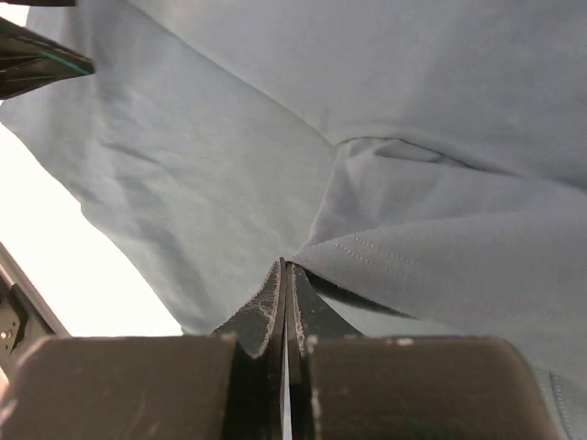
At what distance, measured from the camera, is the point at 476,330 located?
16.7cm

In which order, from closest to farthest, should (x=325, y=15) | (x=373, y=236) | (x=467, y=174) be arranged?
(x=373, y=236), (x=467, y=174), (x=325, y=15)

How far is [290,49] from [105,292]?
287 millimetres

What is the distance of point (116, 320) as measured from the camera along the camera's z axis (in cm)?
35.0

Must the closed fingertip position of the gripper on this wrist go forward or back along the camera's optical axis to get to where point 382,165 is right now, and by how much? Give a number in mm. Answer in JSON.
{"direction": "forward", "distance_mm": 59}

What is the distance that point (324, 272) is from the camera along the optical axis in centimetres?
15.8

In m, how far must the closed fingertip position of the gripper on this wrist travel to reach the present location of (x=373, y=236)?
0.04

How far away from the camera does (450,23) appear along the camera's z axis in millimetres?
190

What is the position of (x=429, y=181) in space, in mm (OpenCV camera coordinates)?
(76, -21, 197)

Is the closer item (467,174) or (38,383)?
(38,383)

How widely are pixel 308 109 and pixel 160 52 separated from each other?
15.1cm

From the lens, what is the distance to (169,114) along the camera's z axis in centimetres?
29.5

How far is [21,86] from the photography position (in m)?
0.28

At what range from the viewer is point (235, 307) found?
0.27m

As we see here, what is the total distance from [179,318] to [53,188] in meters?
0.23

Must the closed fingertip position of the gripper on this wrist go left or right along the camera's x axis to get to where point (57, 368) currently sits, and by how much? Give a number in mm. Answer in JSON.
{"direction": "left", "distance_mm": 19}

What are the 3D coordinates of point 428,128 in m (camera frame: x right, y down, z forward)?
(0.076, -0.051, 0.199)

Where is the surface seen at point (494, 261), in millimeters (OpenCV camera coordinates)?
(89, 18, 156)

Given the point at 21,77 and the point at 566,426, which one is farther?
the point at 21,77

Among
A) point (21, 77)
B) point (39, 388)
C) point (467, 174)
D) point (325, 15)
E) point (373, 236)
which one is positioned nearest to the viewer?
point (39, 388)

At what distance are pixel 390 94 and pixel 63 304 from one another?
1.311ft

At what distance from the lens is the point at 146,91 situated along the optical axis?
307 mm

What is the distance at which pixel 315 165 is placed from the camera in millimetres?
234

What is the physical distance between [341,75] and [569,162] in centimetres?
13.0

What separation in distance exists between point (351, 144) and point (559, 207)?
0.364 ft

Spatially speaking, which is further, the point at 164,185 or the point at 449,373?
the point at 164,185

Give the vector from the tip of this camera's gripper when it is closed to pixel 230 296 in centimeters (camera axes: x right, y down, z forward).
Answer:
(-4.5, 3.7, 12.5)
